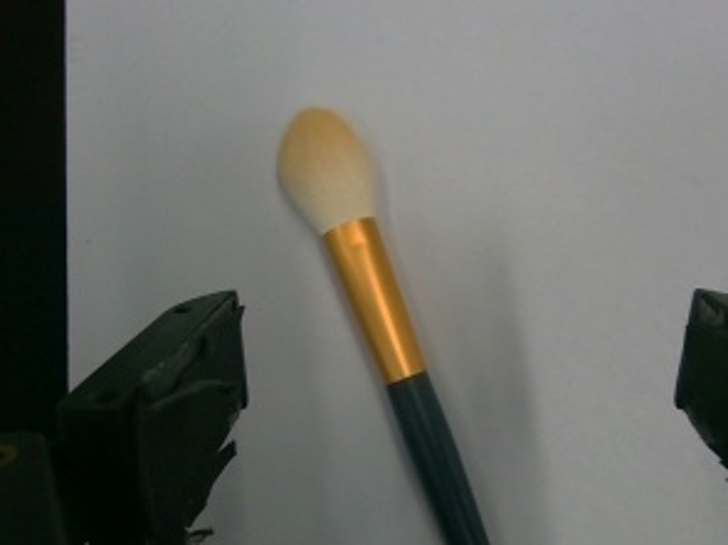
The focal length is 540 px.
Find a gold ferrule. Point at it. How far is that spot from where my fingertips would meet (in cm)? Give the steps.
Where the fingertips would meet: pixel (453, 326), depth ≈ 11.2 cm
Gold ferrule: pixel (351, 240), depth ≈ 15.3 cm
Forward = object depth - fingertip depth = 15.3 - 11.2 = 4.1 cm
Right of the fingertips ≈ -2.6 cm
Down from the fingertips ≈ -2.2 cm
Distance = √(forward² + right² + down²) = √(4.1² + (-2.6)² + (-2.2)²) = 5.3 cm
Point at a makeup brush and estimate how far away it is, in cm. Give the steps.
Location: (322, 156)
Edges: (300, 115), (473, 497)
Apparent size = √((473 - 300)² + (497 - 115)²) = 419 px
Actual size ≈ 12.2 cm
Depth = focal length × actual size / apparent size = 540 × 12.2 / 419 = 15.7 cm
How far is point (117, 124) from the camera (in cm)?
16.5
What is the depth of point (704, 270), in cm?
16.4
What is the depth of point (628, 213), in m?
0.166
